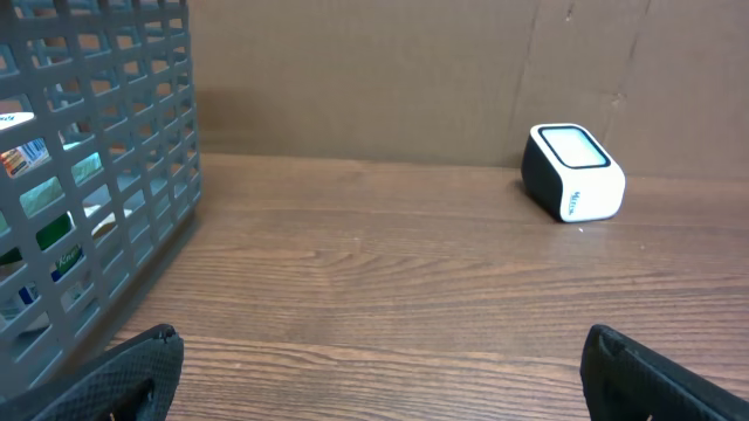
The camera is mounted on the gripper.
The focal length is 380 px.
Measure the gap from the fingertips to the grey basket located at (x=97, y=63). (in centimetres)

25.4

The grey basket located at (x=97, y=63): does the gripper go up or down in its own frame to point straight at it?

up

